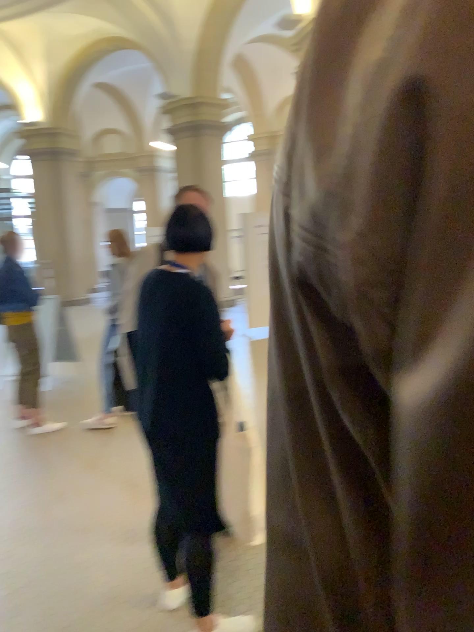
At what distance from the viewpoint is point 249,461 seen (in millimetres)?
1863

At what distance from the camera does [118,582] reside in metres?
2.34

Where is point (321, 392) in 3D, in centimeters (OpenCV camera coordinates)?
(3, 3, 21)

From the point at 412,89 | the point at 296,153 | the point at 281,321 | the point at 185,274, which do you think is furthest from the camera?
the point at 185,274

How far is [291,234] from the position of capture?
0.18 m

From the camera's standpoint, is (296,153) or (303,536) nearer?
(296,153)

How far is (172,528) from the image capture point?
1.99 metres

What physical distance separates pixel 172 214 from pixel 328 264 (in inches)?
69.3

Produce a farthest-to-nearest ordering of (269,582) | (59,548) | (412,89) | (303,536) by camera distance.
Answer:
(59,548)
(269,582)
(303,536)
(412,89)

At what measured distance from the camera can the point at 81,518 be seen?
2.91 m

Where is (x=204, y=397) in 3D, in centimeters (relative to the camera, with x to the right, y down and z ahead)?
(-12, 29, 185)

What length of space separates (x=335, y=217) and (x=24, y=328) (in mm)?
4513

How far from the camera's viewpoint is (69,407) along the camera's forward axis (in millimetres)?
4969

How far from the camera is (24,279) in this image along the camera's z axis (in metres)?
4.32

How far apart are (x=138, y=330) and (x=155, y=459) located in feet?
1.57

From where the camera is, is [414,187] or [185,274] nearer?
[414,187]

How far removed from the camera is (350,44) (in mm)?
168

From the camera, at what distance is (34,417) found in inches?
174

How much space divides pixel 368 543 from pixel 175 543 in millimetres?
1974

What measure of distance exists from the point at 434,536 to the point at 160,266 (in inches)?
71.1

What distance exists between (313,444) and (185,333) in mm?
1549

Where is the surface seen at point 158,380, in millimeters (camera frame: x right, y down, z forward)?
(-279, 230, 1837)

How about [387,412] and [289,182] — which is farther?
[289,182]
